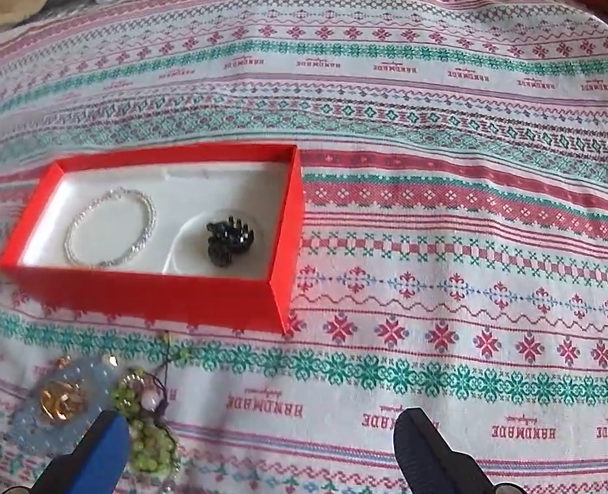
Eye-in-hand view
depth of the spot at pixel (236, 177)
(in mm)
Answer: 240 mm
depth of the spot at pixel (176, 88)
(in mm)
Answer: 354 mm
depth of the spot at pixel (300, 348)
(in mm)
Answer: 214 mm
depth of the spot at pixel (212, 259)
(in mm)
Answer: 211 mm
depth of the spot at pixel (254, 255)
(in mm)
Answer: 208 mm
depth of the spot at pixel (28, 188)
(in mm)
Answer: 300 mm
